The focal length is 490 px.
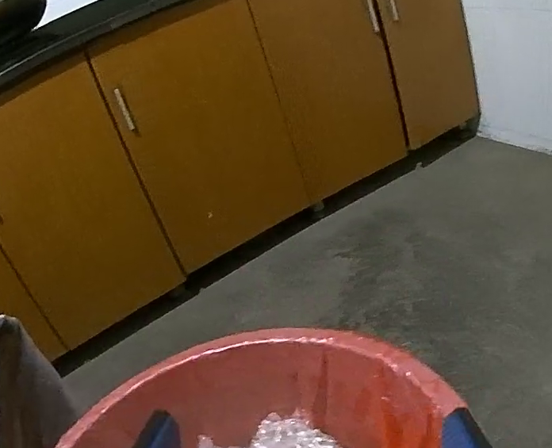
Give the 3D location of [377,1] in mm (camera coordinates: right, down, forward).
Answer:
(279, -652, 1289)

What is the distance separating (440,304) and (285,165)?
0.571 meters

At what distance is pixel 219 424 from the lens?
1.090ft

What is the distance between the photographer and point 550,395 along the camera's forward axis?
0.703 meters

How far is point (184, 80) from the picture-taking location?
1.129 m

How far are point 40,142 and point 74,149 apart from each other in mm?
84

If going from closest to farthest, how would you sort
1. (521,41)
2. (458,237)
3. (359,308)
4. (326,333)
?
(326,333) → (359,308) → (458,237) → (521,41)

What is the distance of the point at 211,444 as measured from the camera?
0.324m

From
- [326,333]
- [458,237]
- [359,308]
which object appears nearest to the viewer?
[326,333]

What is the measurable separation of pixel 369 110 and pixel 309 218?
371mm

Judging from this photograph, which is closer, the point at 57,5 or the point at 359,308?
the point at 359,308

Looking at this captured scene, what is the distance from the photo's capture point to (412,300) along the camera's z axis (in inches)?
40.70

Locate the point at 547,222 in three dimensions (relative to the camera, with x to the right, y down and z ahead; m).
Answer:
(0.692, -0.024, 1.115)

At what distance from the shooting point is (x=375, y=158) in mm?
1457

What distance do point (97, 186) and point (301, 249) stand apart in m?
0.573

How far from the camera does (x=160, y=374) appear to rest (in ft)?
1.045

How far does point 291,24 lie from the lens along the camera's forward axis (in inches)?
47.33

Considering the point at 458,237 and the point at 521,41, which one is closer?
the point at 458,237

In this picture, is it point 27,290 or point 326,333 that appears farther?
point 27,290

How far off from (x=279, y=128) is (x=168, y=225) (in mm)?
384

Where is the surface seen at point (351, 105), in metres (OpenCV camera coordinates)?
(0.211, -0.342, 1.359)

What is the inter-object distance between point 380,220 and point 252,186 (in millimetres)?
370

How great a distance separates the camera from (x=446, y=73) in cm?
147.8
